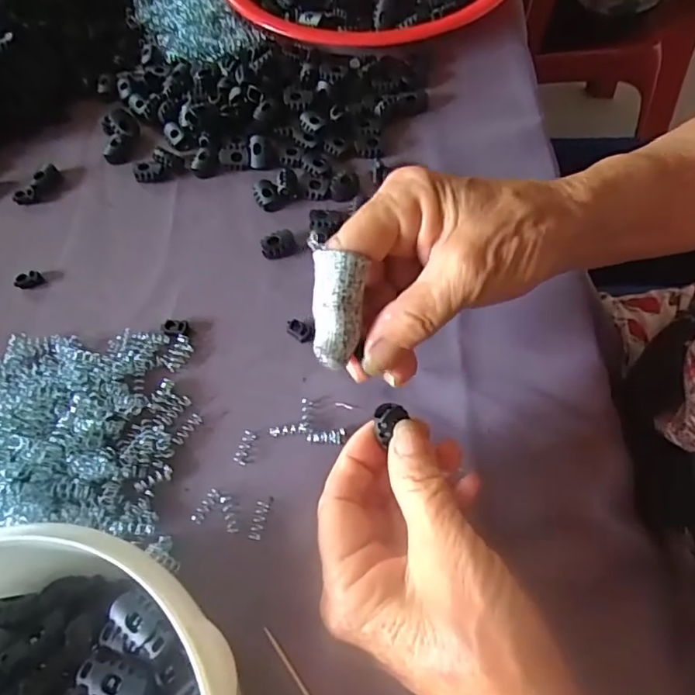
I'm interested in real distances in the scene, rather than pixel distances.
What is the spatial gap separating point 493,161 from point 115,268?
27.1 centimetres

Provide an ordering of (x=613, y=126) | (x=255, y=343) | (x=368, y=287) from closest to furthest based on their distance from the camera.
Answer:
1. (x=368, y=287)
2. (x=255, y=343)
3. (x=613, y=126)

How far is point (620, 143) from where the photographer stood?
0.700 m

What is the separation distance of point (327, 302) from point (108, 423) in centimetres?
15.1

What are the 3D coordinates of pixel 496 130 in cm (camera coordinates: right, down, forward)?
(10.8, -15.7, 38.6)

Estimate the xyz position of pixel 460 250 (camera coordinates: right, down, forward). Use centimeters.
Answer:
(4.5, -3.9, 21.3)

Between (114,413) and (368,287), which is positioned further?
(114,413)

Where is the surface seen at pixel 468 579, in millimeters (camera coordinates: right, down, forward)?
(41, 79, 181)

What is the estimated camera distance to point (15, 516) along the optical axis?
0.840 ft

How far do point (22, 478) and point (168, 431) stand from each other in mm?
72

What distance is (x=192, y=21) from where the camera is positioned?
424 millimetres

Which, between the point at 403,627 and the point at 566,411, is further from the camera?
the point at 566,411

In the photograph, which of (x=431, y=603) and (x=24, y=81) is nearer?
(x=431, y=603)

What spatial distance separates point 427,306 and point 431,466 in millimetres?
64

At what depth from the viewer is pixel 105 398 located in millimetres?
292

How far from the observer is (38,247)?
353 millimetres

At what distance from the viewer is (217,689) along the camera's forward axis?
0.176m

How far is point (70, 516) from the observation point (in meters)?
0.263

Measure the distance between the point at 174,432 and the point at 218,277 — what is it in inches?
4.15

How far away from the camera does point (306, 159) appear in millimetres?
367

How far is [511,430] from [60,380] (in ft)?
0.811

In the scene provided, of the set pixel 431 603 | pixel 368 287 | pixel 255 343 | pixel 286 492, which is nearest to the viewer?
pixel 431 603

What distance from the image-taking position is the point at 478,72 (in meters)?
0.414
